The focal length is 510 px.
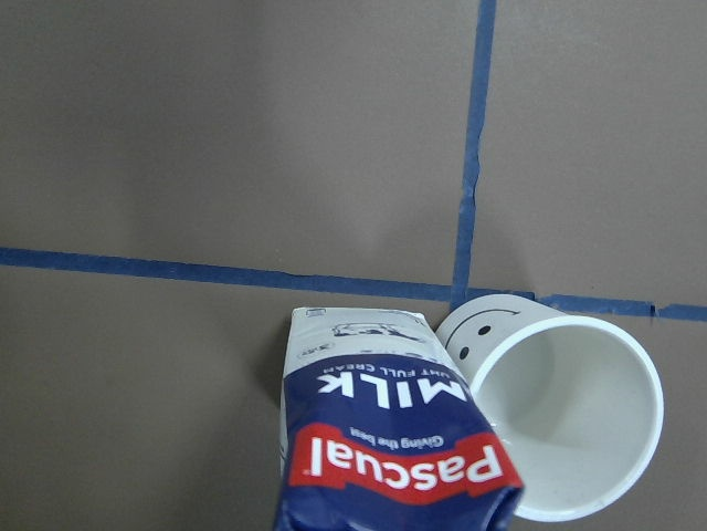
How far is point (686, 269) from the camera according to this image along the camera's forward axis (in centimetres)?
32.0

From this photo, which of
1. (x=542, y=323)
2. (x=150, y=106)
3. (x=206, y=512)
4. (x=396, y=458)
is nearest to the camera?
(x=396, y=458)

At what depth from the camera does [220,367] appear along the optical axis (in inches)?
11.56

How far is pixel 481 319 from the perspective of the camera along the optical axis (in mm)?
263

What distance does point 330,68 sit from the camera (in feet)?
0.93

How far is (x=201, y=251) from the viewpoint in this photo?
0.29 m

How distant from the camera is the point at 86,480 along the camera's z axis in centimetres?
29.2

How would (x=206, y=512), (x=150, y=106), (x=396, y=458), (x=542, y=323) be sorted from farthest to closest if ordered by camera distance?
1. (x=206, y=512)
2. (x=150, y=106)
3. (x=542, y=323)
4. (x=396, y=458)

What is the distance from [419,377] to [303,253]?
136mm

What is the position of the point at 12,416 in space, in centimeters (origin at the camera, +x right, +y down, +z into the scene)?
(-18.9, 8.2, 28.3)

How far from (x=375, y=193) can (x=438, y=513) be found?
0.20 metres

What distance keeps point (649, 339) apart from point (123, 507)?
0.33 metres

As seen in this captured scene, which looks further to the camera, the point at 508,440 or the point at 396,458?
the point at 508,440

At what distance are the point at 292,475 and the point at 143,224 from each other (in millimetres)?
194

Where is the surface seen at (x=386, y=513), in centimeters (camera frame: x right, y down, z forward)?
(0.8, 6.0, 12.5)

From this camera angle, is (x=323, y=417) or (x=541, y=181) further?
(x=541, y=181)

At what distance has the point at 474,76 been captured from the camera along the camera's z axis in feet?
0.96

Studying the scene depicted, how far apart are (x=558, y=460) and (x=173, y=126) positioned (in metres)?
0.27

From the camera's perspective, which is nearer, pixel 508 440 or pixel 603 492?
pixel 603 492

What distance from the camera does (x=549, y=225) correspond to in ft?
1.01

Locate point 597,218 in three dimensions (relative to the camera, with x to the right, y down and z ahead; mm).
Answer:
(147, -30, 310)

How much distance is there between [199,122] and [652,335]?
30.0 cm

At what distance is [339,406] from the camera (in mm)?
157
